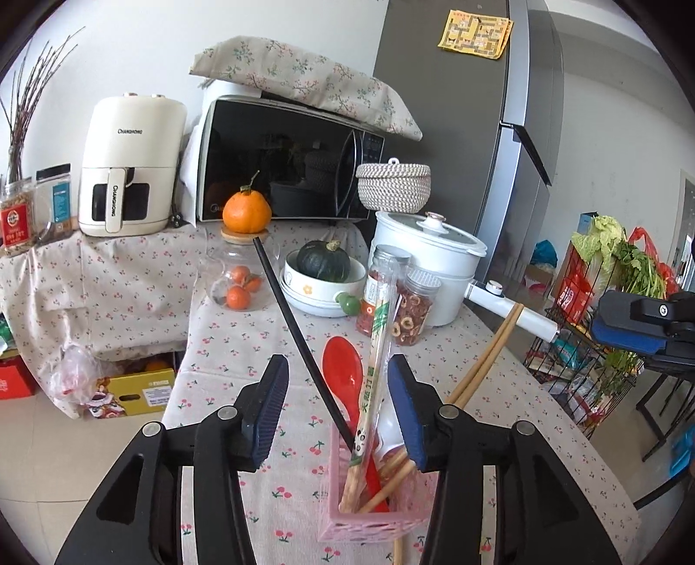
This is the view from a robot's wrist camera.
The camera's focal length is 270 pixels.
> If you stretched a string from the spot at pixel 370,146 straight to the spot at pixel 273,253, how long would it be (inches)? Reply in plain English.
The distance from the spot at pixel 370,146 to the spot at pixel 273,253 is 15.4 inches.
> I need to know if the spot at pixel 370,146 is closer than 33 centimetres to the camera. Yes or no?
no
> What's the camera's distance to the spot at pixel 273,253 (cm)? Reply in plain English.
The distance between the lens and the spot at pixel 273,253 is 50.1 centimetres.
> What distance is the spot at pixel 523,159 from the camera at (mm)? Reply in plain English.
Measured from the camera, the spot at pixel 523,159 is 554 millimetres away.
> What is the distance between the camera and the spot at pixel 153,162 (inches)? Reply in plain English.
Along the camera's viewing axis, the spot at pixel 153,162 is 15.2 inches out.
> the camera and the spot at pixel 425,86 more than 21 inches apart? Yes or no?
yes
